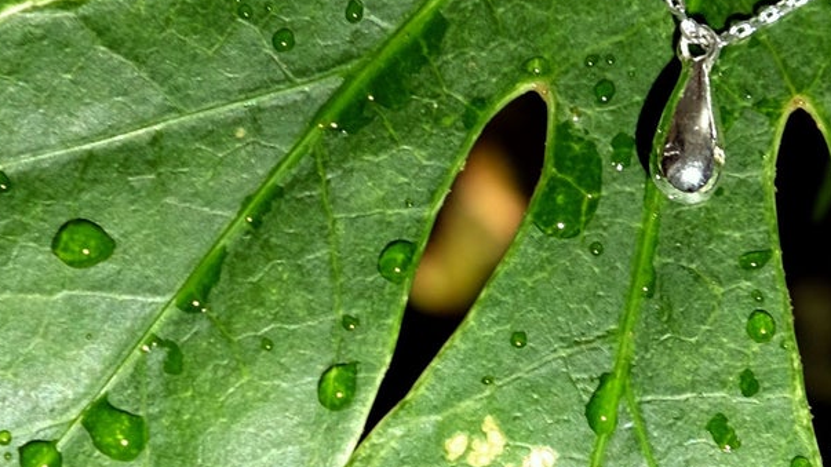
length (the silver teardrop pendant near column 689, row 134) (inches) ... 0.6
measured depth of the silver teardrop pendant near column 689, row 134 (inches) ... 11.4
